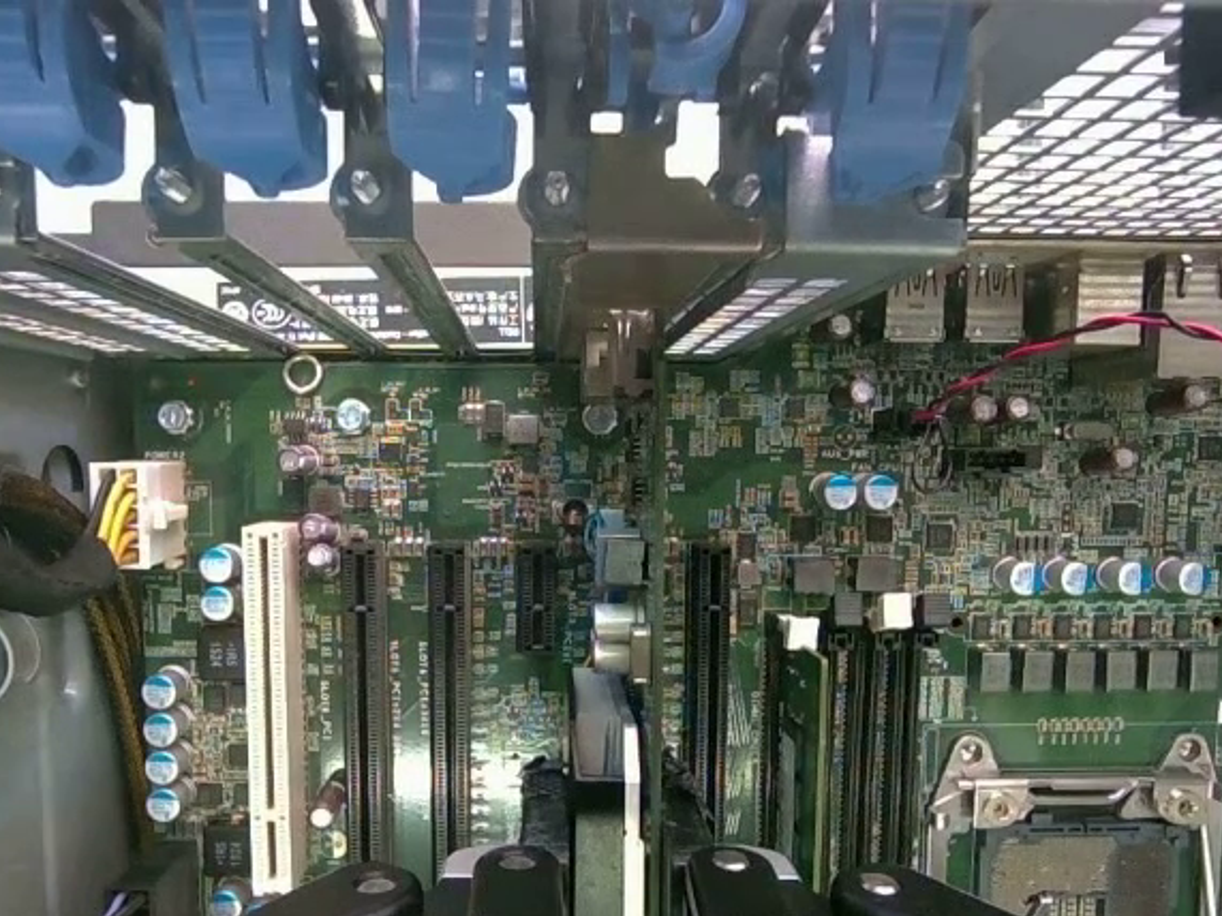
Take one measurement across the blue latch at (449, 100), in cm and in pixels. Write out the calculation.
Real span ≈ 1.1 cm
Edge pixels: (386, 100), (508, 100)
Span in pixels = 508 - 386 = 122 px
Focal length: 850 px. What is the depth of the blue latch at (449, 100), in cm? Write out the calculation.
Distance = focal length × real span / span in pixels = 850 × 1.1 / 122 = 7.7 cm
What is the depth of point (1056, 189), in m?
0.14
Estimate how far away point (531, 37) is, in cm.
8.1
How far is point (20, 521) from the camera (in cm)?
15.1
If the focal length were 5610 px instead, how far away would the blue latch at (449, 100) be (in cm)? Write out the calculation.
Distance = focal length × real span / span in pixels = 5610 × 1.1 / 122 = 50.6 cm
